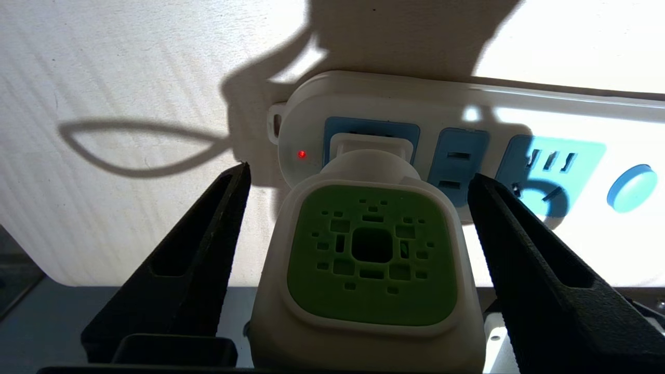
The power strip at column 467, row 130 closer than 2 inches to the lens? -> No.
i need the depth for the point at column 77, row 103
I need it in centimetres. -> It's 17.0 centimetres away.
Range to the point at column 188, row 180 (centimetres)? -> Looks like 19.4 centimetres.
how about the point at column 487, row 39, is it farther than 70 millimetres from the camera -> Yes.
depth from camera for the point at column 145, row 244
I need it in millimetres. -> Approximately 229 millimetres.
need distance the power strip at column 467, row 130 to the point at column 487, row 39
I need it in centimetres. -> 4.0 centimetres
